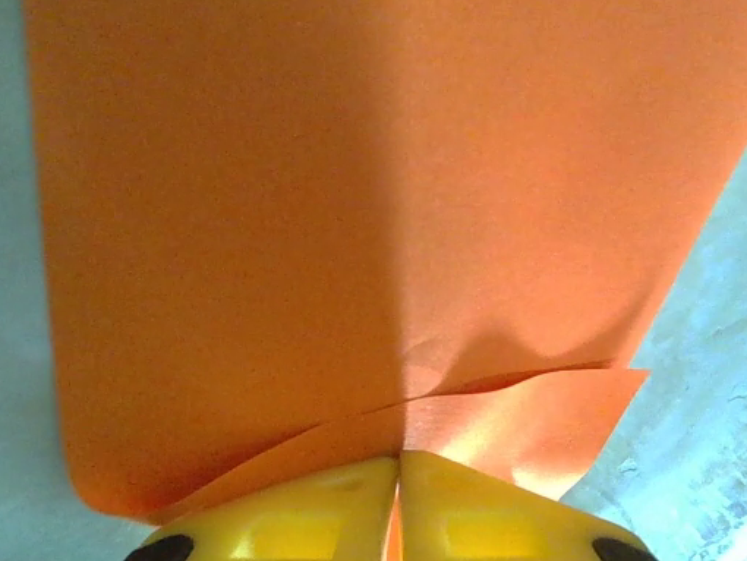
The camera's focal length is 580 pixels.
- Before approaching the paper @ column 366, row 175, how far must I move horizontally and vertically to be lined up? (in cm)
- Left: 0.3 centimetres / up: 5.4 centimetres.
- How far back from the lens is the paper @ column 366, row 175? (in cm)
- 5.9 centimetres.
